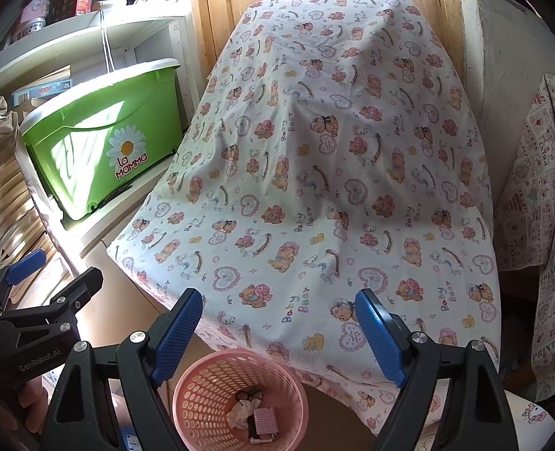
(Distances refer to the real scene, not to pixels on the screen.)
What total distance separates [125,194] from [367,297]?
1.724ft

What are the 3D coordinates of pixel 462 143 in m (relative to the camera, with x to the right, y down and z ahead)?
(0.317, -0.144, 0.270)

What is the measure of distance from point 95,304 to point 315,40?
711 millimetres

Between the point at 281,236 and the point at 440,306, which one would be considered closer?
the point at 440,306

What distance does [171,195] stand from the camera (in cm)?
38.4

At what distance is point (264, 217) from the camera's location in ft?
1.078

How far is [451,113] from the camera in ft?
0.864

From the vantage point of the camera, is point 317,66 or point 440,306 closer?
point 440,306

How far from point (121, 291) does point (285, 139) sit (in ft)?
1.639

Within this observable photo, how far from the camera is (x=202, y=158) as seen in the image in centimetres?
38.5

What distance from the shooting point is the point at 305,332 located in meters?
0.183

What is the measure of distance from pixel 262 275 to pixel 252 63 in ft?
1.271

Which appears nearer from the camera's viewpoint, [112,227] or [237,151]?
[237,151]

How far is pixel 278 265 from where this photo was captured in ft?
0.841

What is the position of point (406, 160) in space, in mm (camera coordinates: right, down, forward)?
(177, -91, 264)

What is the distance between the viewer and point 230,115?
350 mm

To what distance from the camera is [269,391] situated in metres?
0.460

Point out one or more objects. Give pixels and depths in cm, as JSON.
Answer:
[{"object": "bear-print cloth", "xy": [316, 188], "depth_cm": 30.4}, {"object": "small pink box", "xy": [265, 419], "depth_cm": 38.7}, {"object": "pink basket", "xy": [239, 405], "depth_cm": 43.6}]
